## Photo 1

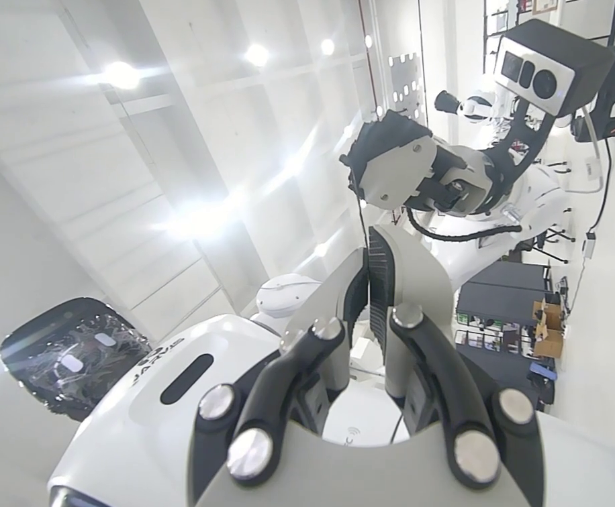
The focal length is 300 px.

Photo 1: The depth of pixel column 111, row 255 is 14.3 ft.
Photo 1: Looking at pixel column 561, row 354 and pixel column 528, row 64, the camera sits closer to pixel column 528, row 64.
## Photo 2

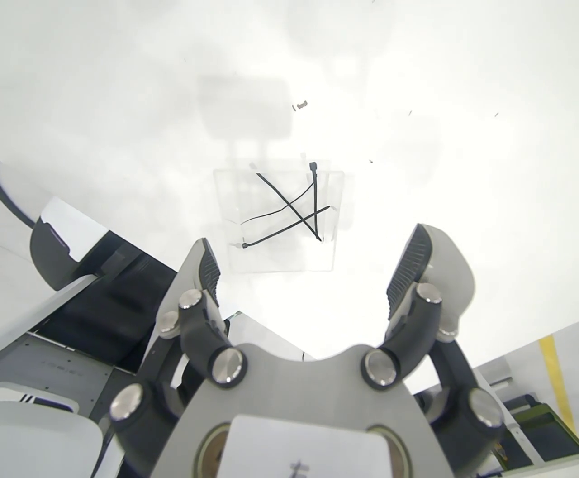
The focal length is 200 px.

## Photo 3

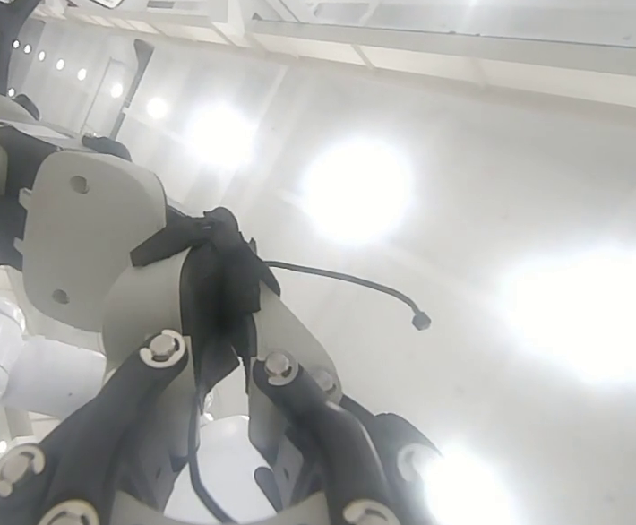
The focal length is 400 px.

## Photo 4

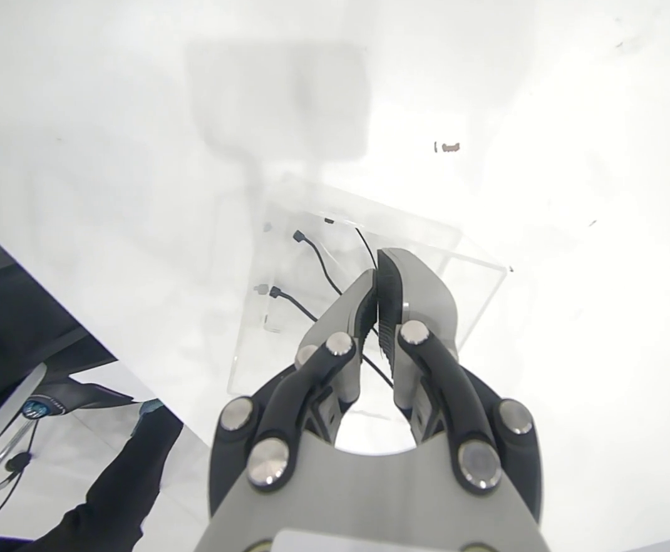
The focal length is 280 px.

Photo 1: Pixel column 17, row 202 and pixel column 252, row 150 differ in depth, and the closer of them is pixel column 17, row 202.
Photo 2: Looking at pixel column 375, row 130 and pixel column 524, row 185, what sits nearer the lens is pixel column 375, row 130.
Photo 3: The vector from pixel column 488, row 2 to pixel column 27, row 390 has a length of 17.8 ft.
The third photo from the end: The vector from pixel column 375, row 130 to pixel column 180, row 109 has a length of 0.5 ft.
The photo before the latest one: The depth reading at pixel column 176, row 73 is 18.9 ft.
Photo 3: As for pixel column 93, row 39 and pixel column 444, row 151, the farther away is pixel column 93, row 39.
